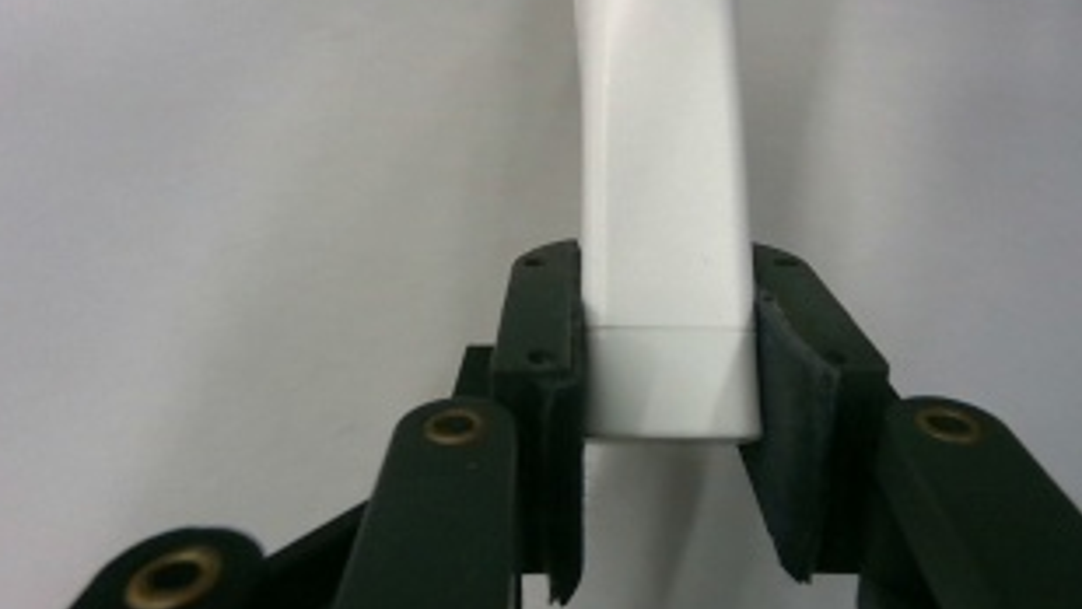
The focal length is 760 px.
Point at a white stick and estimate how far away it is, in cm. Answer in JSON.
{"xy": [667, 239], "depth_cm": 9.7}
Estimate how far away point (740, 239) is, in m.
0.098
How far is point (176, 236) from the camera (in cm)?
16.4
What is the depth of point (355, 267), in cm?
15.4
